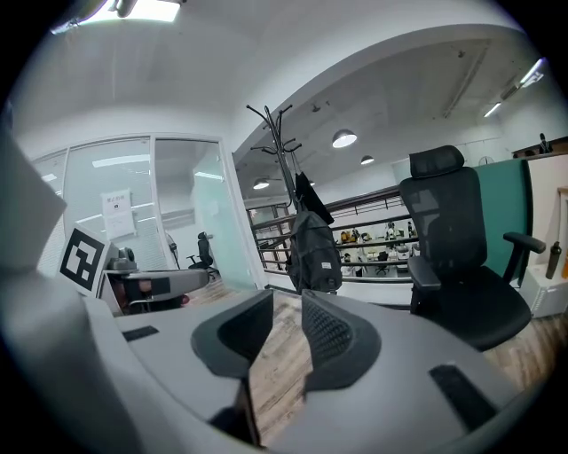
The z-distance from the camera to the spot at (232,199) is 173.8 centimetres.
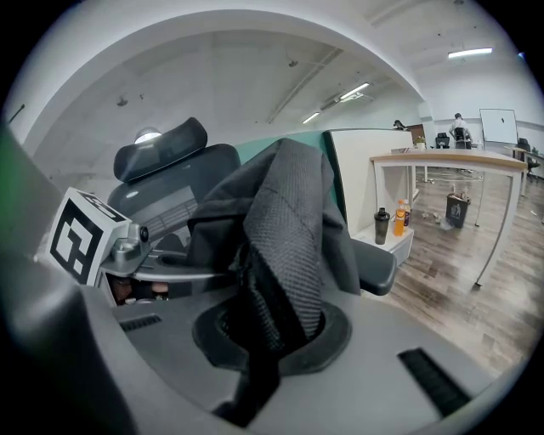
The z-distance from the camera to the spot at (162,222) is 32.7 centimetres.
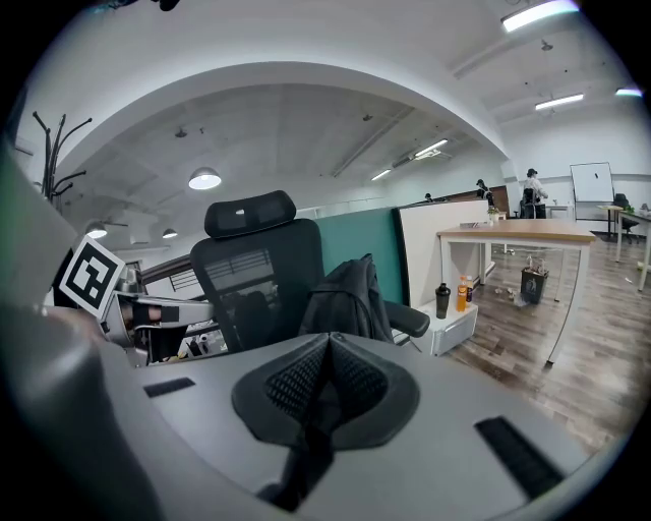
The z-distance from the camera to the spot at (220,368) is 5.3 centimetres.
